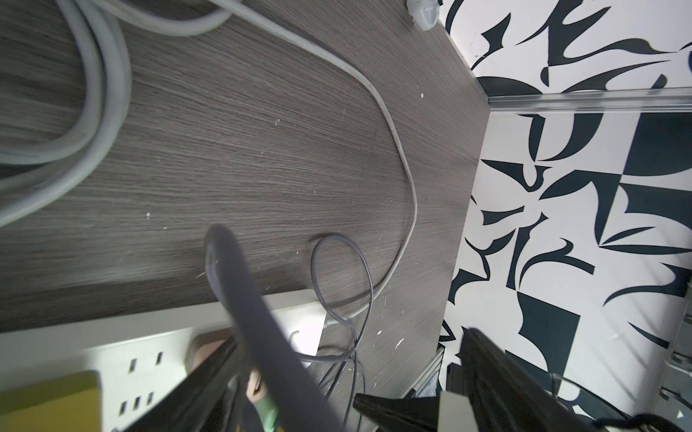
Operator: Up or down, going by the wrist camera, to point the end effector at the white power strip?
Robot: Down.
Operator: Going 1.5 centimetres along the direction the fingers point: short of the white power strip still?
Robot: Yes.
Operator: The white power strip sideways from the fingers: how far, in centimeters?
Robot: Left 12.5 centimetres.
